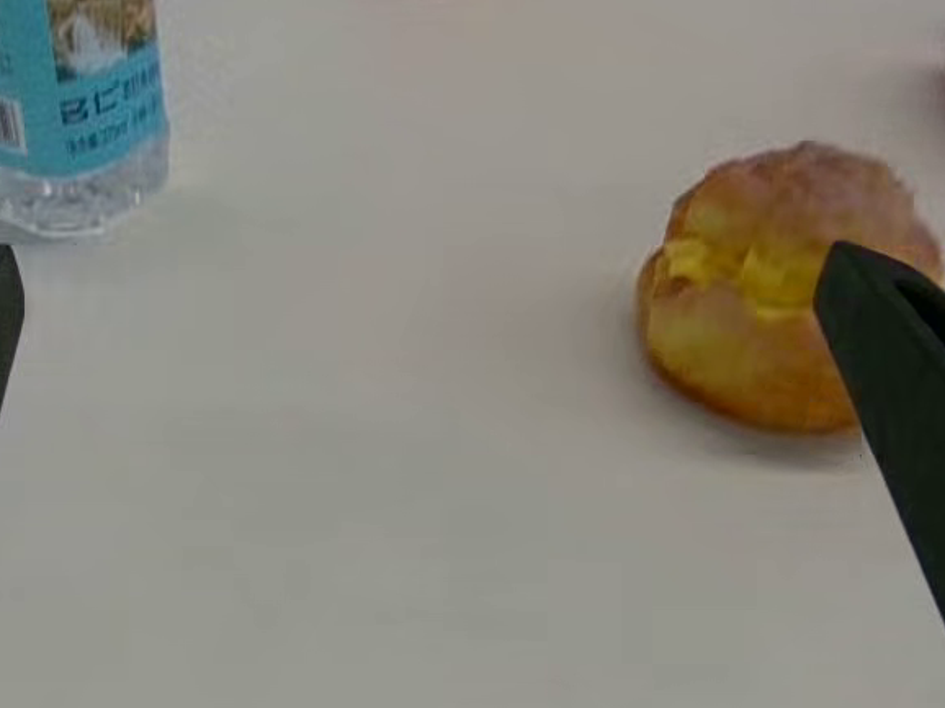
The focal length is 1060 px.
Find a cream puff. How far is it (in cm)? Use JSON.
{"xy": [764, 296], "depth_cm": 26.7}
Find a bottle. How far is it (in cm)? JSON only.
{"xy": [43, 33], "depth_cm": 28.9}
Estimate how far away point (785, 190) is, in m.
0.270
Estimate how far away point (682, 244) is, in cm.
29.0
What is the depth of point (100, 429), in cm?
26.8
